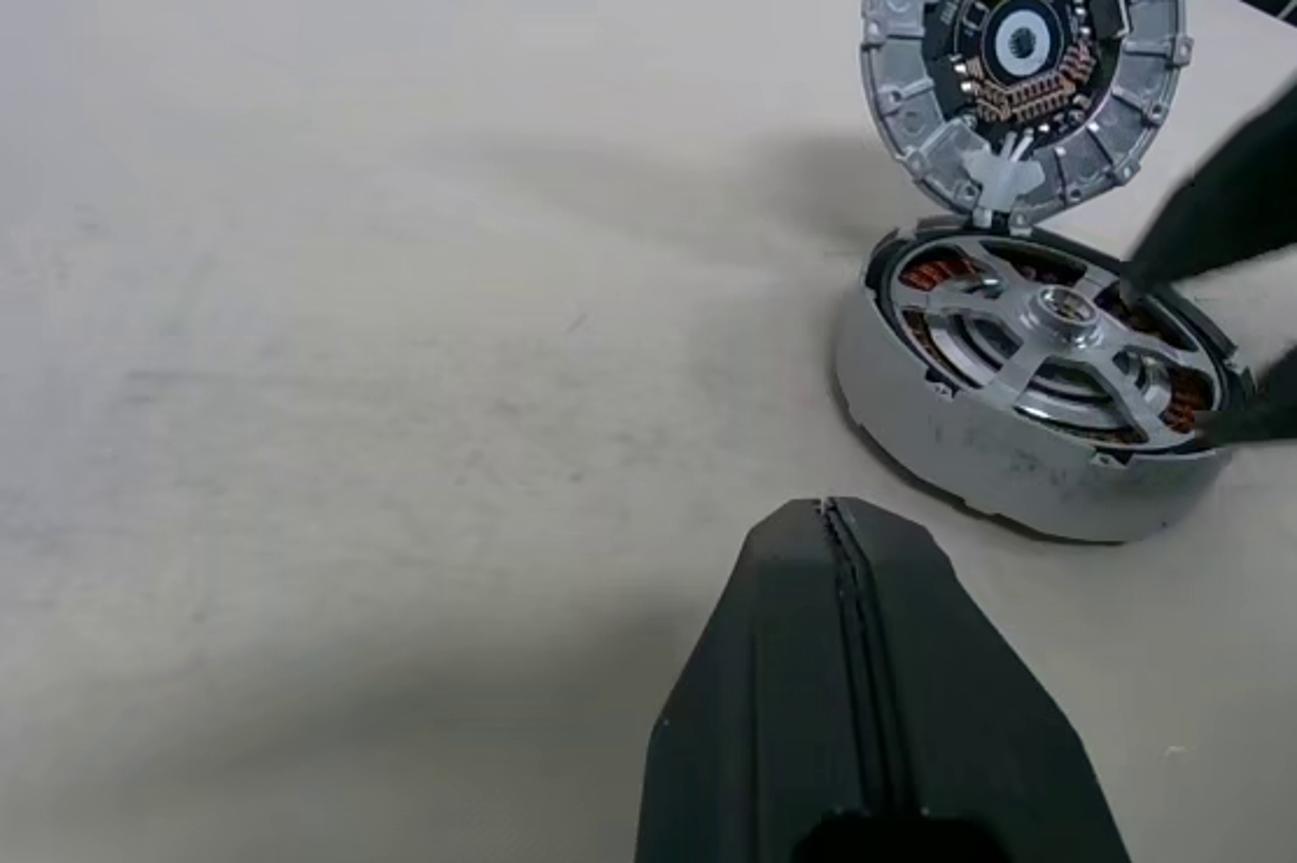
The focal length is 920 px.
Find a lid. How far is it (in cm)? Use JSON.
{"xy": [1022, 45], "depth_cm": 22.4}
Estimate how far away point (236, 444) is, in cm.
15.9
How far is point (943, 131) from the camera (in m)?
0.229
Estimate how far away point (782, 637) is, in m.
0.070
